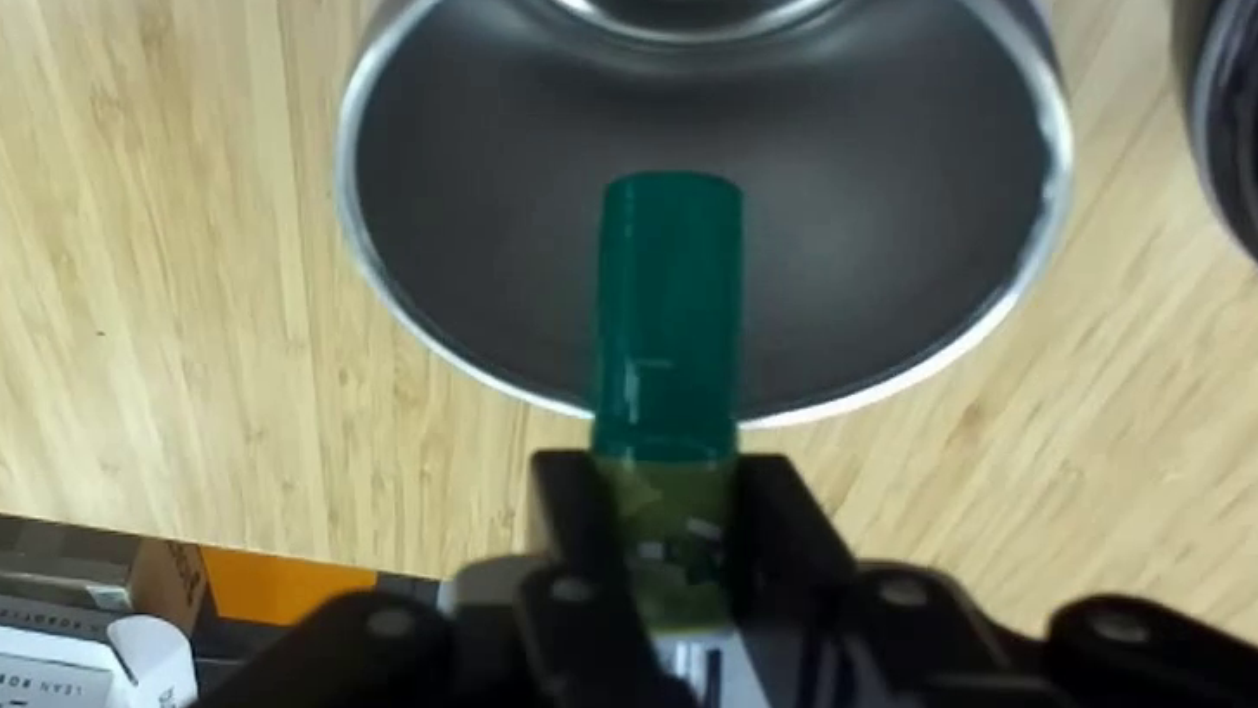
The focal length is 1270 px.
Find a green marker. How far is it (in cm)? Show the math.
Location: (670, 241)
Edges: (592, 401), (734, 407)
Span in pixels = √((734 - 592)² + (407 - 401)²) = 142 px
True span ≈ 1.8 cm
Depth = focal length · true span / span in pixels = 1270 · 1.8 / 142 = 16.1 cm
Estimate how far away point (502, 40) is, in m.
0.24
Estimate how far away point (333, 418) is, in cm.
37.0
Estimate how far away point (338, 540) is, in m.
0.43
